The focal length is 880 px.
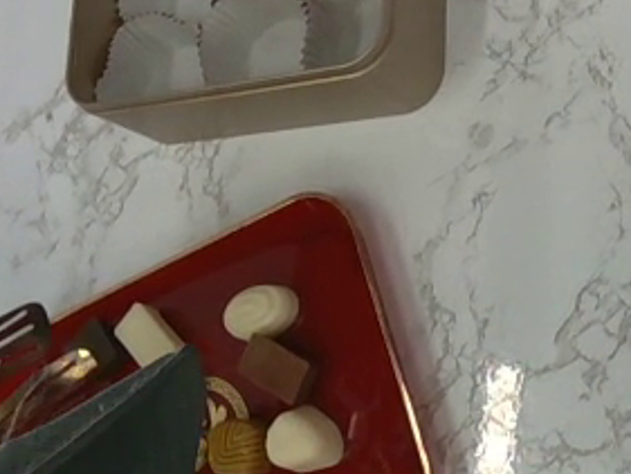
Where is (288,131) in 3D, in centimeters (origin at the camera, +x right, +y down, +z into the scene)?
(-1.2, -5.4, 45.8)

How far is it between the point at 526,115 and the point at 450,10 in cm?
7.0

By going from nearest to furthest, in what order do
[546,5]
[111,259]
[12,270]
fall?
[546,5], [111,259], [12,270]

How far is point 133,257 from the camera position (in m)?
0.50

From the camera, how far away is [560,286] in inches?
14.42

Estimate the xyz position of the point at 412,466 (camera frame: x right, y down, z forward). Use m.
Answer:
(0.043, 0.101, 0.383)

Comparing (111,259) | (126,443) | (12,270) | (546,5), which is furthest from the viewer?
(12,270)

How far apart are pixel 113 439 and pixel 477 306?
288 mm

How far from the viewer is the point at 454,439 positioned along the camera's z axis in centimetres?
37.9

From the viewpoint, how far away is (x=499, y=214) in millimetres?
387

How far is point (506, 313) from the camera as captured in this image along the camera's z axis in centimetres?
37.7

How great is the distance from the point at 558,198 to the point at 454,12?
109 millimetres

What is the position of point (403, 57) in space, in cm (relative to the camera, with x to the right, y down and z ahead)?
(3.9, -7.8, 38.4)

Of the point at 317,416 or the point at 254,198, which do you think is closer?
the point at 317,416

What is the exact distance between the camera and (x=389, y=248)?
414 millimetres

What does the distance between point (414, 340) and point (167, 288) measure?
143 millimetres

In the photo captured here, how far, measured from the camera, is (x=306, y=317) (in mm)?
427

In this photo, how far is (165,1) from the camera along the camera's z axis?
19.34 inches

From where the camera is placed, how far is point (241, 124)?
45.6 centimetres

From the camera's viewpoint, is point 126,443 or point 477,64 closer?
point 126,443

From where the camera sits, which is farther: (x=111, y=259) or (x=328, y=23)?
(x=111, y=259)

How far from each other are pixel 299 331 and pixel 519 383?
11.3cm

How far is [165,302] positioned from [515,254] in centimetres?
19.3
